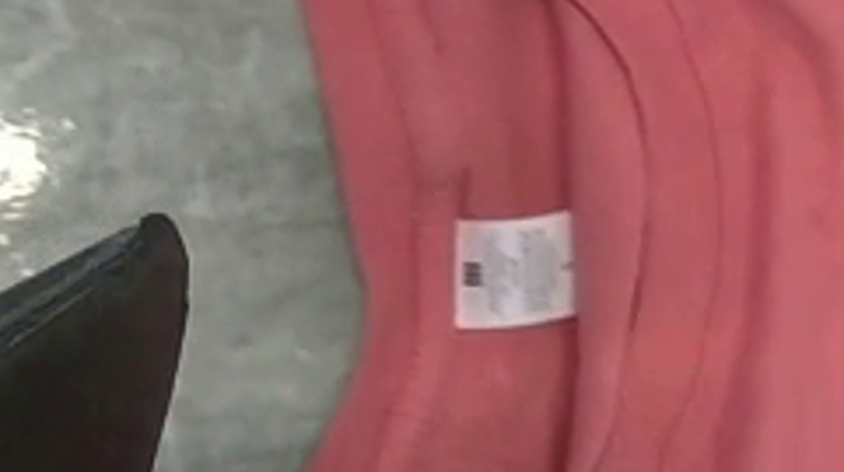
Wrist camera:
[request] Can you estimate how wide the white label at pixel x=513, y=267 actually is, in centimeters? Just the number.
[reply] 2.8
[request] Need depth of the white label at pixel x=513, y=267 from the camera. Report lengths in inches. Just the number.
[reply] 12.9
